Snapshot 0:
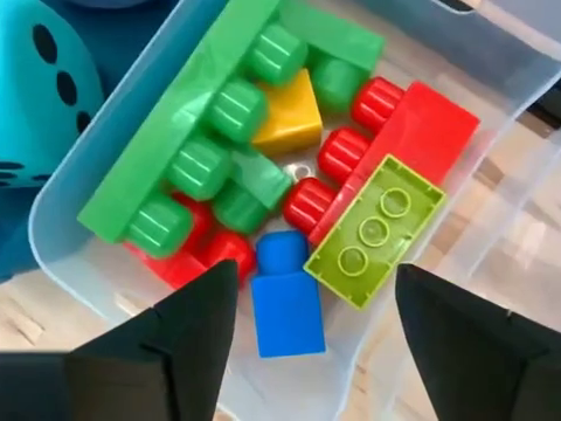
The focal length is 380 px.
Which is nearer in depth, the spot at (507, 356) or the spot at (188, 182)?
The spot at (507, 356)
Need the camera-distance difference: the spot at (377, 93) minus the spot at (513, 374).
Around 13.0 cm
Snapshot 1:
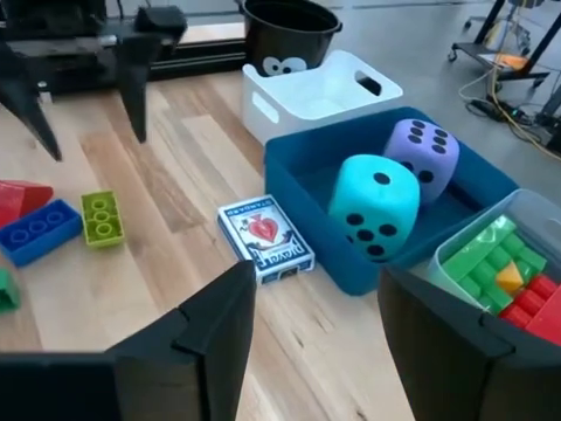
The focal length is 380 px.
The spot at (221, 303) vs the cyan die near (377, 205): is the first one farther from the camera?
No
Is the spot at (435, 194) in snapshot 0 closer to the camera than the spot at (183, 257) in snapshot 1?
Yes
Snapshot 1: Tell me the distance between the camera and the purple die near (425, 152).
Around 42.2 cm
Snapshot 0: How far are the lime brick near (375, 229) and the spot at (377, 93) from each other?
Around 7.0 cm
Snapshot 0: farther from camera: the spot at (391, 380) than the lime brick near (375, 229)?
Yes
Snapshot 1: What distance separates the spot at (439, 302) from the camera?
Around 7.9 cm
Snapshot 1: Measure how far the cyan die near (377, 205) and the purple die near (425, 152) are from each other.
Around 12.0 cm
